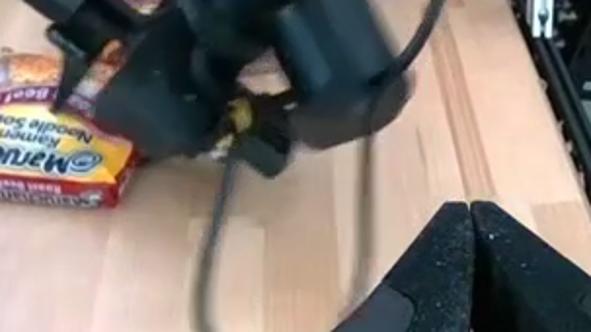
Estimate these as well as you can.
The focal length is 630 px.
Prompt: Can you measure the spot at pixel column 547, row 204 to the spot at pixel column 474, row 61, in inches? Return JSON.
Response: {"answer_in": 6}

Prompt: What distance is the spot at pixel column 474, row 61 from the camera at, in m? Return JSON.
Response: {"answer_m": 0.54}

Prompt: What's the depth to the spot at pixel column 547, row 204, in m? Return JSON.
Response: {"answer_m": 0.45}

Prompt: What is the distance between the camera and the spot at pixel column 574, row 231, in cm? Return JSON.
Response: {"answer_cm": 43}

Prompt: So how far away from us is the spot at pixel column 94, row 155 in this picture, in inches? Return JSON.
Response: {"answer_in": 17}

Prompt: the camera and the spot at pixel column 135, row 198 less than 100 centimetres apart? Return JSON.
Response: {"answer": true}

